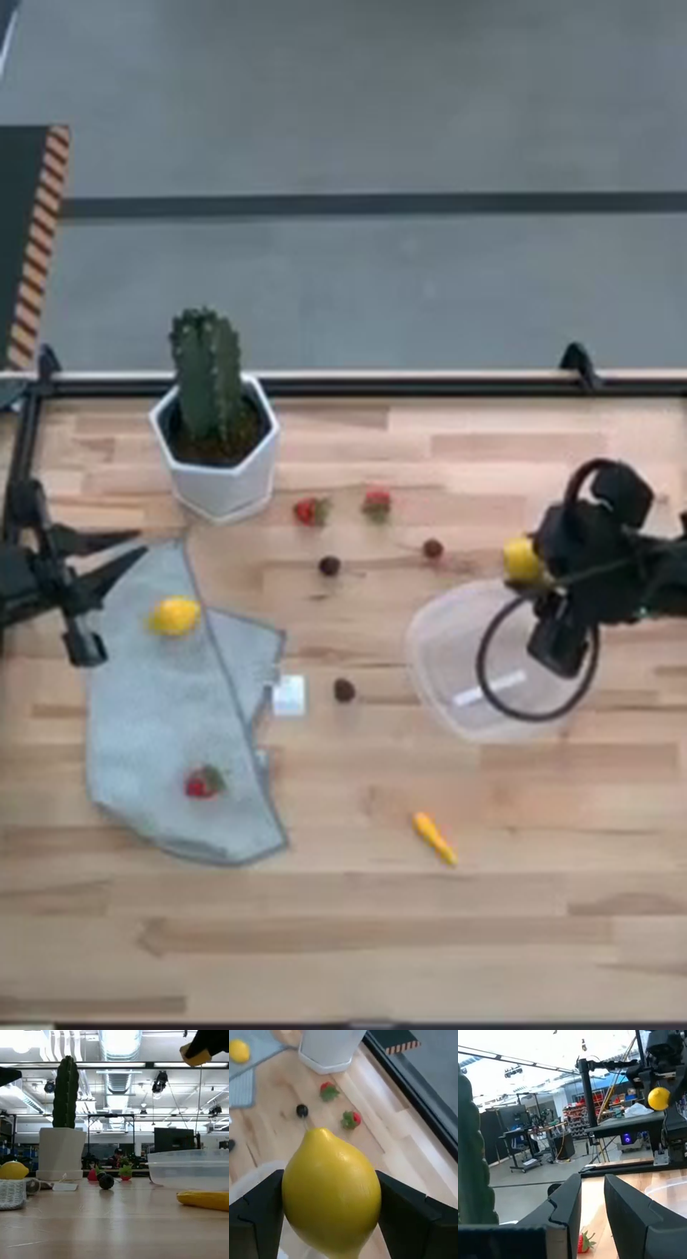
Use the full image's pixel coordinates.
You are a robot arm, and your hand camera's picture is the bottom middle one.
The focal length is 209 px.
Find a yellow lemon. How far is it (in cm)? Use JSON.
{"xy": [329, 1191], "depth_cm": 7.9}
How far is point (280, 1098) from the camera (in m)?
0.42
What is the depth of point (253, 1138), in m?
0.38
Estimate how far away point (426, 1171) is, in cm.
39.9
